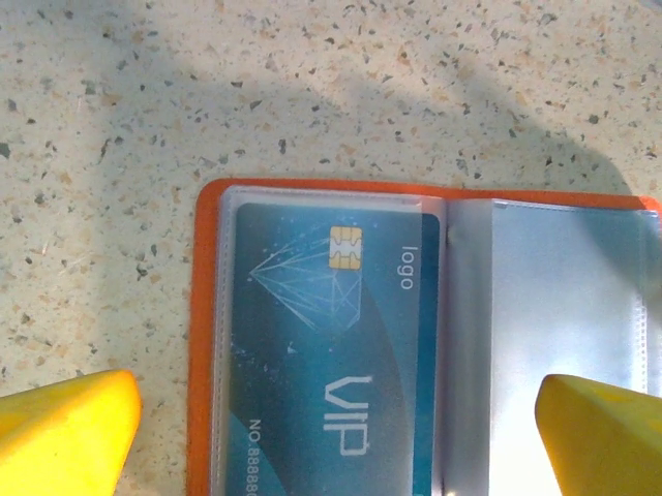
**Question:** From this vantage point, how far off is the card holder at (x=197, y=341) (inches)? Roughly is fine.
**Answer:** 4 inches

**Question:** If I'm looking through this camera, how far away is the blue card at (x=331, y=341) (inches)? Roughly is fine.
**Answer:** 4 inches

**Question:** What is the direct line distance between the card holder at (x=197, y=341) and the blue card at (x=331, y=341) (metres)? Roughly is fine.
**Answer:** 0.04 metres

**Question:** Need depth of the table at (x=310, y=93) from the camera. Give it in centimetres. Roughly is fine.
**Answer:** 12 centimetres

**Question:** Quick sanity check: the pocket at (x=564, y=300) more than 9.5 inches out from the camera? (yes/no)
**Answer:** No

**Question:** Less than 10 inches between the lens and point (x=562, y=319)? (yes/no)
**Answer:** Yes

